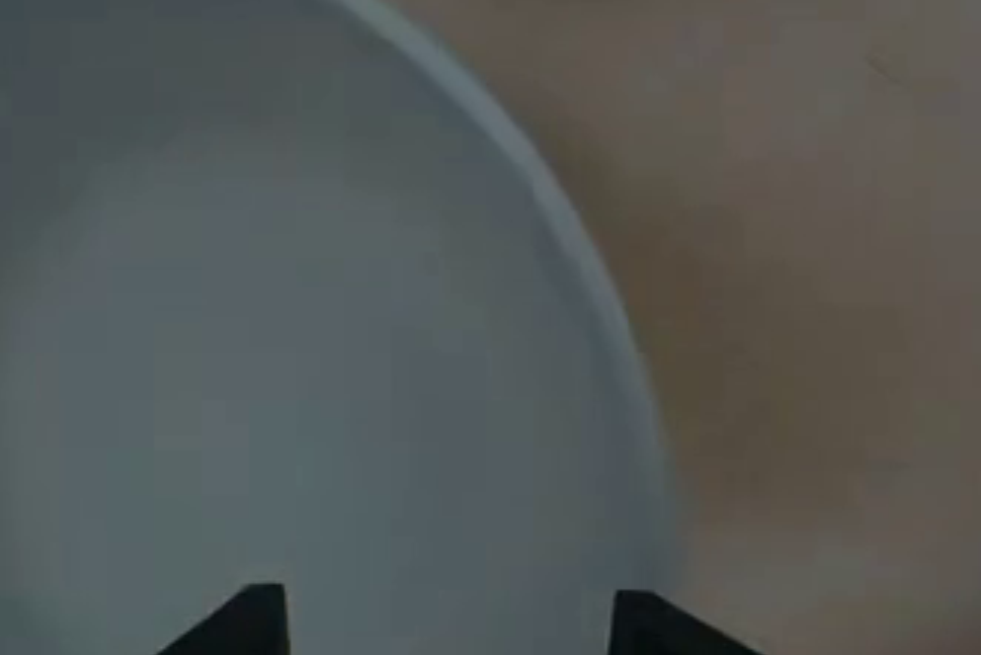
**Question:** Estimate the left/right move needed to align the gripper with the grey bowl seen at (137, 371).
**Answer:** 5.6 centimetres left, roughly.

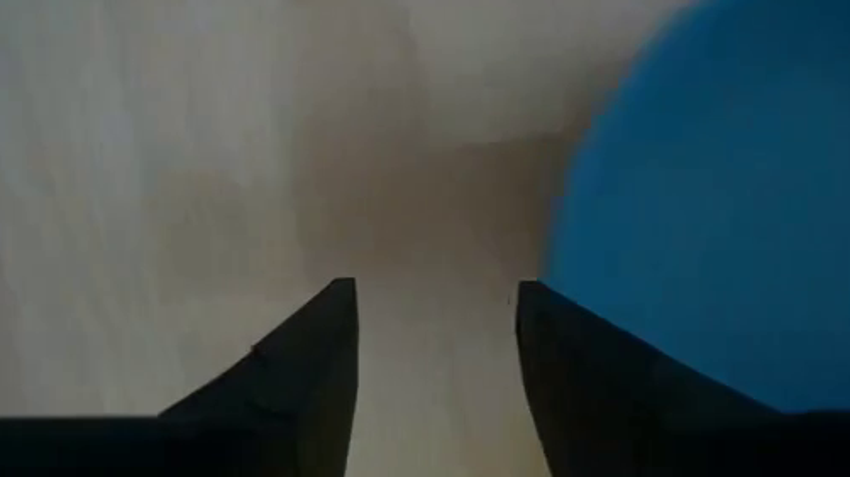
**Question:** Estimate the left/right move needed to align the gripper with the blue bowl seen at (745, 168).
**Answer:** 9.1 centimetres right, roughly.

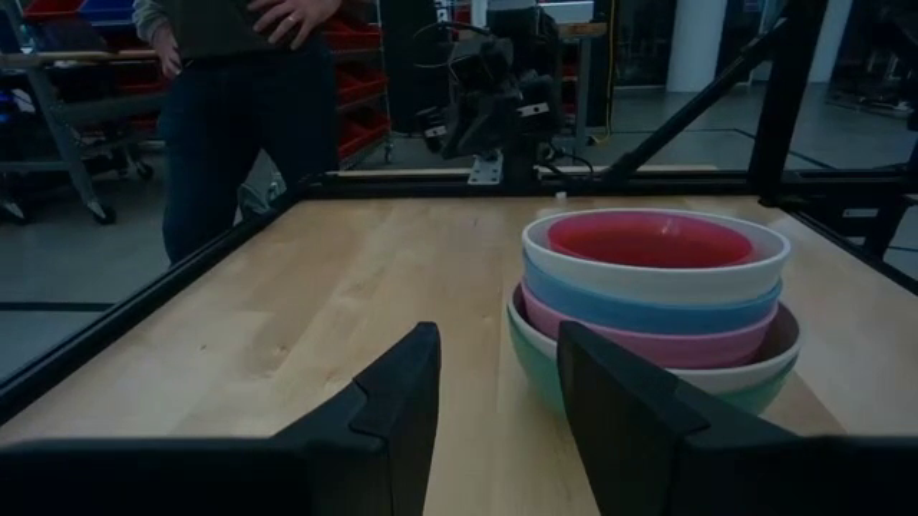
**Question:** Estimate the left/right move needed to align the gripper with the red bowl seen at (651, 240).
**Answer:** 12.4 centimetres right, roughly.

